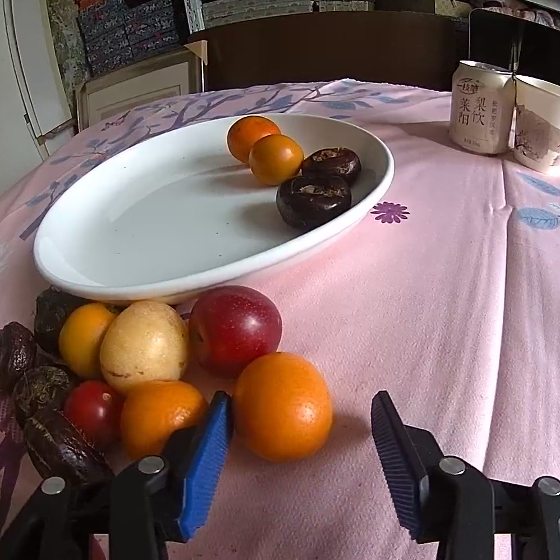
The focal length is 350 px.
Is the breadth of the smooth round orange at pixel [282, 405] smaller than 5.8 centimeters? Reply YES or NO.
YES
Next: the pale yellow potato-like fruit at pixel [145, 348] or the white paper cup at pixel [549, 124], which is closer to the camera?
pale yellow potato-like fruit
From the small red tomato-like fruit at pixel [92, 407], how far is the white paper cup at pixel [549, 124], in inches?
14.7
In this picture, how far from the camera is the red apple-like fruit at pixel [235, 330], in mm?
128
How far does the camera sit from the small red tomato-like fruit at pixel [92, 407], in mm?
113
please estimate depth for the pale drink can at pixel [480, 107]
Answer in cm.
24.7
